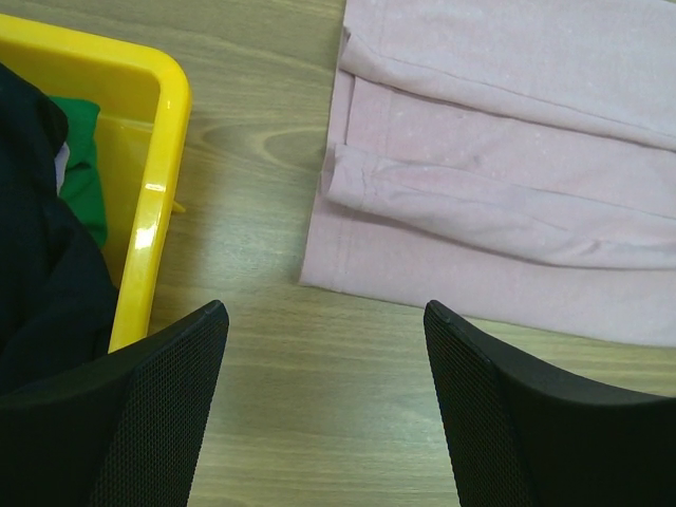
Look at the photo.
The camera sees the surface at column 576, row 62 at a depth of 282 mm.
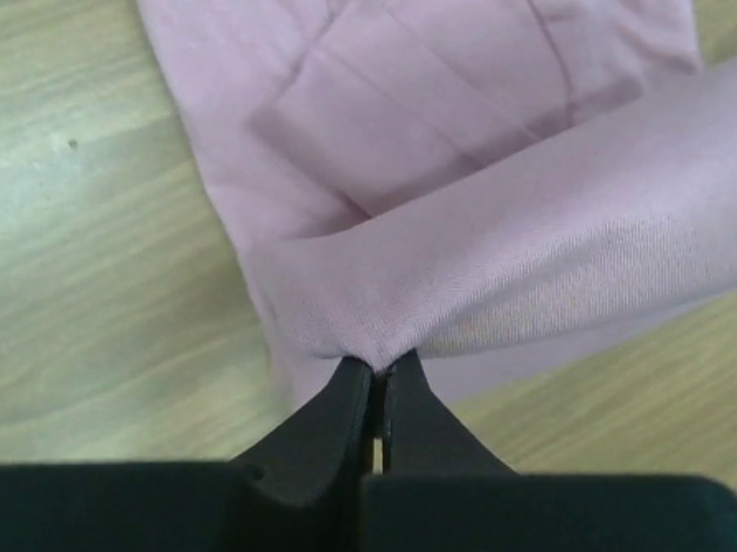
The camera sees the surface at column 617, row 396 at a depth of 331 mm.
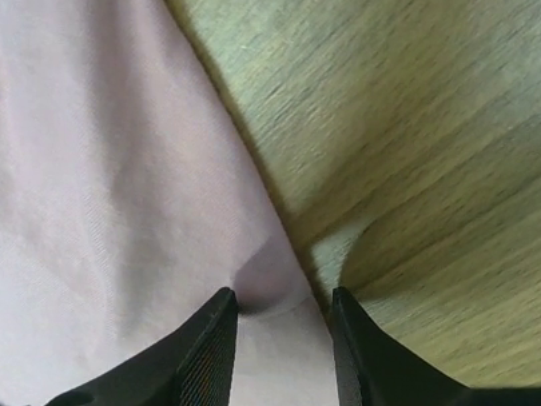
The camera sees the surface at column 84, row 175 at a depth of 152 mm.
